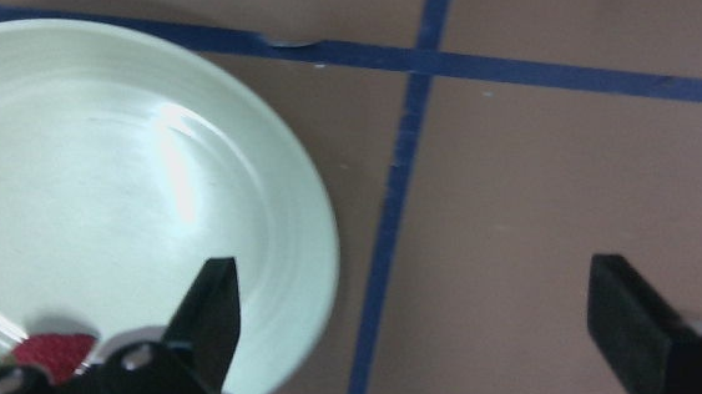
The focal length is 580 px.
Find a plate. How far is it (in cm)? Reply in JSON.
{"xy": [124, 163], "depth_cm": 23.1}
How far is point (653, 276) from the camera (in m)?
0.270
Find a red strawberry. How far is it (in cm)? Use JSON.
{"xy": [59, 354], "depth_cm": 24.9}
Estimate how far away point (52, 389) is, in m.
0.099
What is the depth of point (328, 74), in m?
0.225
